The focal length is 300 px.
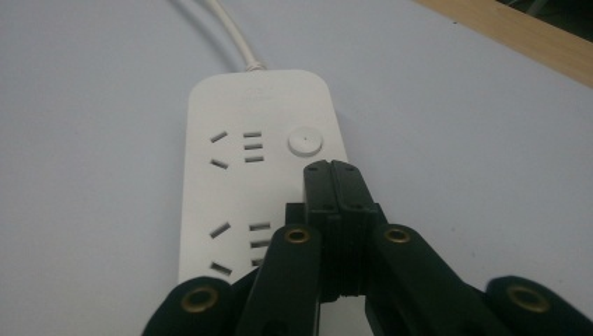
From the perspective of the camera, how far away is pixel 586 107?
0.193 metres

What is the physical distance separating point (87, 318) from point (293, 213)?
0.098 metres

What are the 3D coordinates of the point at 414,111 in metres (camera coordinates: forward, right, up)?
(0.184, 0.073, 0.035)

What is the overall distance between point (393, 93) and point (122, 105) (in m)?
0.164

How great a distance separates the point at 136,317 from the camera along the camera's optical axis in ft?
0.394

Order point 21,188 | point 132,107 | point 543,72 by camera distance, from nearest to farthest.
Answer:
point 21,188 < point 132,107 < point 543,72

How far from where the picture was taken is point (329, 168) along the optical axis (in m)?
0.095

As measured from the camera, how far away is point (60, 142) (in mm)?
161

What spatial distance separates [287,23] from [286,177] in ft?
0.497

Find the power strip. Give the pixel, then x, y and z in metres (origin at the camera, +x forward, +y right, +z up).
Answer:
(259, 175), at (0.119, -0.014, -0.003)

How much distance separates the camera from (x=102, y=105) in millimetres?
175

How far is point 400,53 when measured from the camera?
0.693ft

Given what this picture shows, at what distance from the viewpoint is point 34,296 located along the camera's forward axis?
4.81 inches

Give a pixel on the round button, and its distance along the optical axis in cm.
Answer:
[306,142], 12.7 cm

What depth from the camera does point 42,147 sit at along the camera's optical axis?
15.8cm

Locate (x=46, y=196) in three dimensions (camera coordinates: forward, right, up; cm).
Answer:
(14.4, -11.9, -1.3)

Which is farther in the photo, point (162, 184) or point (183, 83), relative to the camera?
point (183, 83)

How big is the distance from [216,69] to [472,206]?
0.168 metres

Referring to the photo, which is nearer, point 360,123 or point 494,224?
point 494,224
